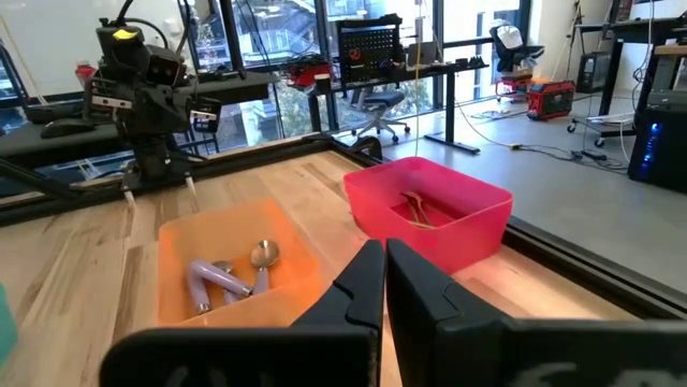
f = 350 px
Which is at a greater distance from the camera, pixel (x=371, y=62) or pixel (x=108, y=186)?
Pixel (x=371, y=62)
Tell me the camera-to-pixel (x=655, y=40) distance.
251 cm
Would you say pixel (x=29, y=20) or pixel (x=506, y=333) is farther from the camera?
Pixel (x=29, y=20)
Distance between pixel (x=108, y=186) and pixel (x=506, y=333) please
77 cm
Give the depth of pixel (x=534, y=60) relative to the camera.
474 cm
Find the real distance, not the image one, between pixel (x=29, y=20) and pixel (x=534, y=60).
530 cm
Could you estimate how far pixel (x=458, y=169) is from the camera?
290 cm
